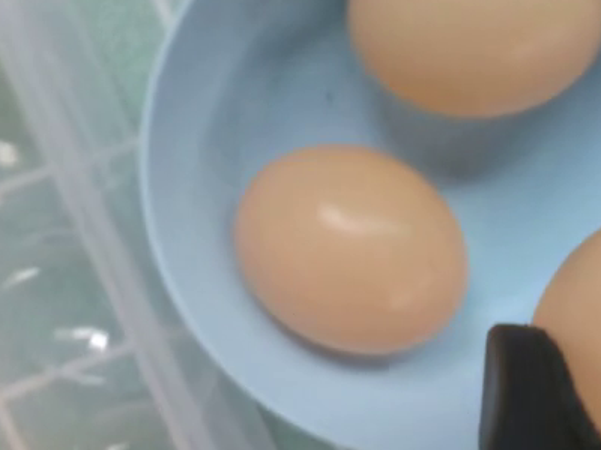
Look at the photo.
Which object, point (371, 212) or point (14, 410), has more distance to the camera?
point (14, 410)
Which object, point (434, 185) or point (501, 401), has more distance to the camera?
point (434, 185)
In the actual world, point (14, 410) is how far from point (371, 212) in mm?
~111 mm
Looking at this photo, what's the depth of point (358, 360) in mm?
~208 mm
